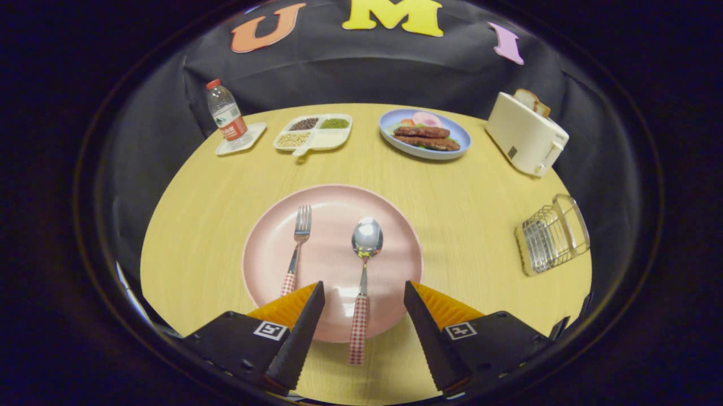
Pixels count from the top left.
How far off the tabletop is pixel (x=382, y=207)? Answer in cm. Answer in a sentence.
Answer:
Measured up from the tabletop, pixel (x=382, y=207) is at 2.1 centimetres.
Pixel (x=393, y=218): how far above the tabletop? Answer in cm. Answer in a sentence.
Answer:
Relative to the tabletop, the height of pixel (x=393, y=218) is 2.0 centimetres.
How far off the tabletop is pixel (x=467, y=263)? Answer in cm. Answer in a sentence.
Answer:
Measured up from the tabletop, pixel (x=467, y=263) is at 0.0 centimetres.
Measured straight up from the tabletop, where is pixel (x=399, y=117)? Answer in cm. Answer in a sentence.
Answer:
Measured up from the tabletop, pixel (x=399, y=117) is at 2.3 centimetres.
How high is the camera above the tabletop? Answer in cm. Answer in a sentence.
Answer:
The camera is 20.9 centimetres above the tabletop.
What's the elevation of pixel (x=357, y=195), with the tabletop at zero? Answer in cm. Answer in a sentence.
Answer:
Measured up from the tabletop, pixel (x=357, y=195) is at 2.0 centimetres.
